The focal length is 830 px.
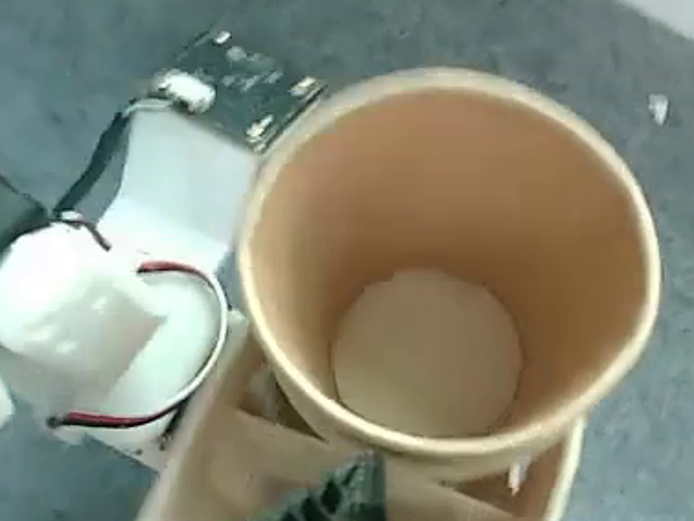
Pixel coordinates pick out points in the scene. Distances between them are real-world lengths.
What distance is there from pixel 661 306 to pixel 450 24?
16.5cm

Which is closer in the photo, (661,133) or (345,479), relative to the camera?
(345,479)

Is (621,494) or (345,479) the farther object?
(621,494)

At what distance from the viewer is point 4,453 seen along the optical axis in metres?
0.32

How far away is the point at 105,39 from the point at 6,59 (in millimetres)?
42

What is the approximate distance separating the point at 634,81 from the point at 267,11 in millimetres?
174

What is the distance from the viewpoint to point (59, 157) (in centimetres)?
36.5

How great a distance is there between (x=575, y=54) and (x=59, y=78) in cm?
23.2

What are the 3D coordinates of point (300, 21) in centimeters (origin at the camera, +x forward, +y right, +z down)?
(39.5, -2.0, -11.0)

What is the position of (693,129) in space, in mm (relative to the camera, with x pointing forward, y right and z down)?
(379, 162, -62)

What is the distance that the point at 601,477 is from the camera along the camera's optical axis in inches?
12.37

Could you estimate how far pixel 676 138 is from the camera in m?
0.38

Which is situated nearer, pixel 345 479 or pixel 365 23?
pixel 345 479

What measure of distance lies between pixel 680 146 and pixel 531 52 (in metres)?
0.08

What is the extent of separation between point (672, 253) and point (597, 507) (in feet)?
0.39

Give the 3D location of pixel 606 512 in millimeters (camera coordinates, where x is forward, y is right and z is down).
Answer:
(309, 100, 98)

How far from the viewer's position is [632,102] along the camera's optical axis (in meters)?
0.38

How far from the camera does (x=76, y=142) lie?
1.206 ft

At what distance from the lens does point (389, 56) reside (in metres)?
0.39

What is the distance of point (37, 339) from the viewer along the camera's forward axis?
0.15 meters

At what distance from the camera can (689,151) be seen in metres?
0.37
